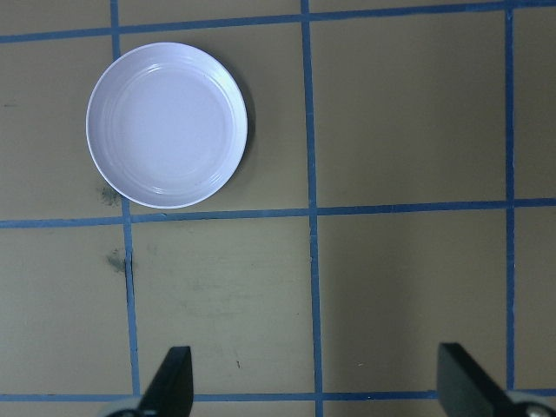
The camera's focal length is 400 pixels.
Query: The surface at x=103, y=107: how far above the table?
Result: about 1.9 cm
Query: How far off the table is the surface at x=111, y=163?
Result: about 1.6 cm
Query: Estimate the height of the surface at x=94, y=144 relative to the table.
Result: about 2.4 cm
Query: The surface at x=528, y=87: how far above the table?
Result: about 0.0 cm
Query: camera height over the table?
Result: about 50.7 cm
